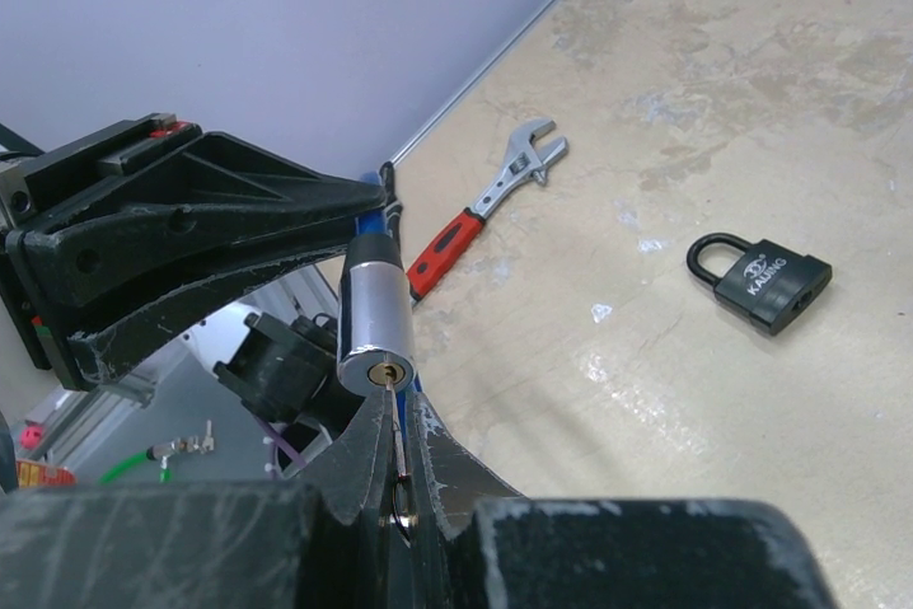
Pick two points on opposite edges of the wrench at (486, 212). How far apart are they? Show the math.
True size ≈ 23.0 cm
Endpoints: (421, 299), (555, 124)
Size in the image = √((555 - 421)² + (299 - 124)²) = 220 px
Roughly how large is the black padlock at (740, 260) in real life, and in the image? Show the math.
True size ≈ 8.7 cm
Endpoints: (705, 236), (807, 306)
Size in the image = √((807 - 705)² + (306 - 236)²) = 124 px
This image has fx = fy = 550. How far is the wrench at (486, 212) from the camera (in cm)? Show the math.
Depth = focal length · true size / size in the image = 550 · 23.0 / 220 = 57.5 cm
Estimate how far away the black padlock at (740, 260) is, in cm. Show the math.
Depth = focal length · true size / size in the image = 550 · 8.7 / 124 = 38.6 cm
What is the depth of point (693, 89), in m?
0.505
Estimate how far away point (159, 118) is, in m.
0.218
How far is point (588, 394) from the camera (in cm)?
43.8
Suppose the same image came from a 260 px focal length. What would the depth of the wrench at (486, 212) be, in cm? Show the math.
Depth = focal length · true size / size in the image = 260 · 23.0 / 220 = 27.2 cm
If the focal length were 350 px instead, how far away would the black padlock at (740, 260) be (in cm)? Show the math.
Depth = focal length · true size / size in the image = 350 · 8.7 / 124 = 24.6 cm
